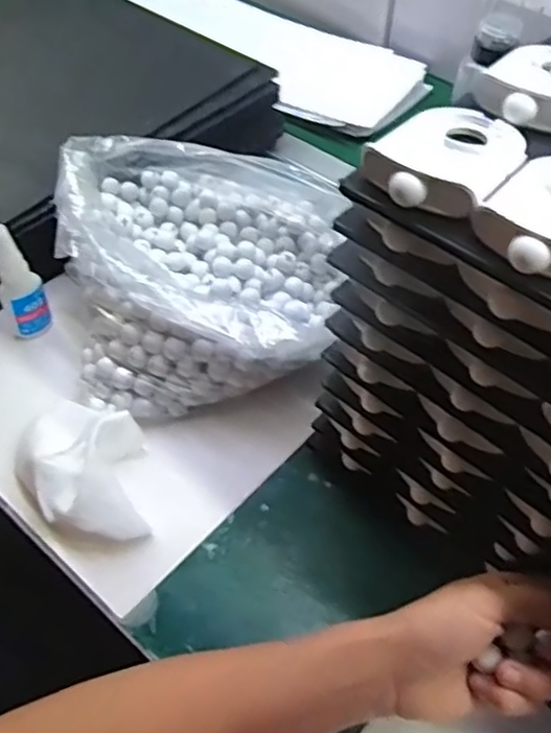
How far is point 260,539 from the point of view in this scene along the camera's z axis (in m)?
0.459

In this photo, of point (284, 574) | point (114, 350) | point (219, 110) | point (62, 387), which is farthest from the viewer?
point (219, 110)

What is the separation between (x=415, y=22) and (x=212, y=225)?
446mm

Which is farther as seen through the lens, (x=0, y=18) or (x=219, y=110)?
(x=0, y=18)

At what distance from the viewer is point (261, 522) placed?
0.467m

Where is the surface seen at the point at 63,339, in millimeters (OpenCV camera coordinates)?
(-194, -24, 613)

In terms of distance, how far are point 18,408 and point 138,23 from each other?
554 mm

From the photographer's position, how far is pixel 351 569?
18.00 inches

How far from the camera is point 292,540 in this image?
460 mm

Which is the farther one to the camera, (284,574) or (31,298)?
(31,298)

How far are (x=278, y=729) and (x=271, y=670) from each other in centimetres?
3.1

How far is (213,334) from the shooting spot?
0.469 metres

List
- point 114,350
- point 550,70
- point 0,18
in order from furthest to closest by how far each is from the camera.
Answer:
1. point 0,18
2. point 114,350
3. point 550,70

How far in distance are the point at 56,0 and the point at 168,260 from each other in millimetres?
522

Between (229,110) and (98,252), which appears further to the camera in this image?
(229,110)

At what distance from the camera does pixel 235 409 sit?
0.528 m

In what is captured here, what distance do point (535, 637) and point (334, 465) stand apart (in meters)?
0.177

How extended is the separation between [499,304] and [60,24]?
2.421 feet

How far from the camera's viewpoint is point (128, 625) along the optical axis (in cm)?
42.1

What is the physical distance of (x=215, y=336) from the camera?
471 mm

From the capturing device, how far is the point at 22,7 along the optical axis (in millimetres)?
813

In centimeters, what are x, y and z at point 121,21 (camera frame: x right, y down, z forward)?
(-19.5, -43.9, 86.3)

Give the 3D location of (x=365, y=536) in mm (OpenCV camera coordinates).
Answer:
(63, 119, 472)
